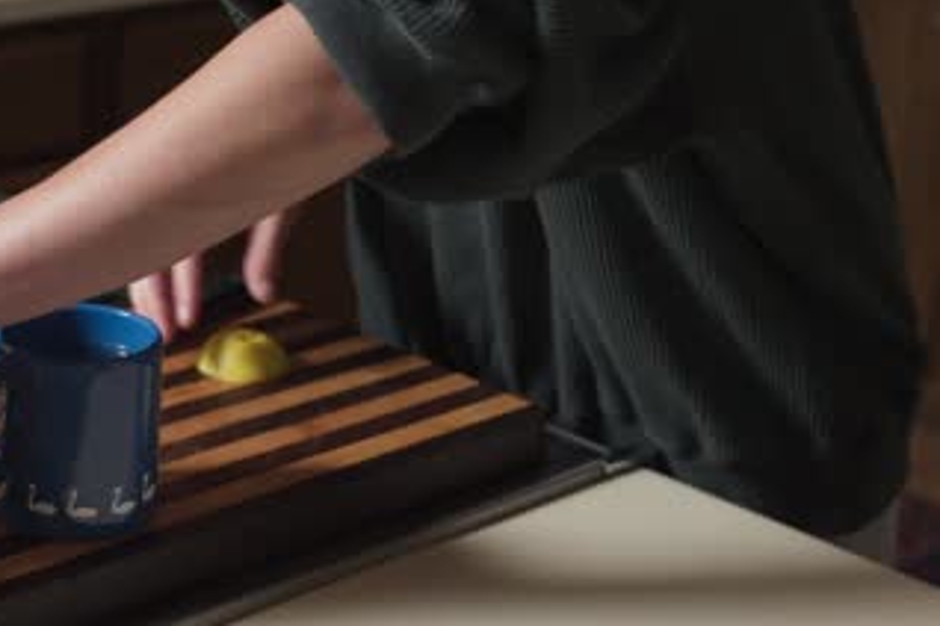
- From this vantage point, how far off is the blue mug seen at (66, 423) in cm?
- 156 centimeters
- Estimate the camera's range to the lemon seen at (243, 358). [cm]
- 176 centimeters
